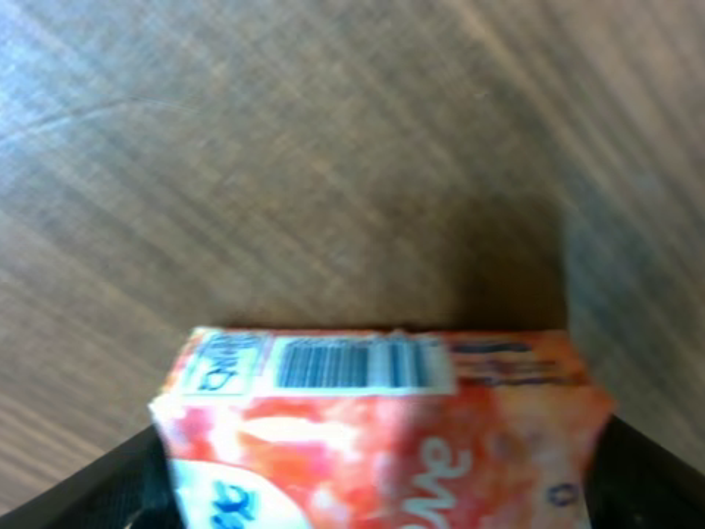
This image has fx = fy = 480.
What's the hand-relative offset to the barcode at (x=395, y=365)?
I'd say 0.002 metres to the right, 0.022 metres up and 0.006 metres back.
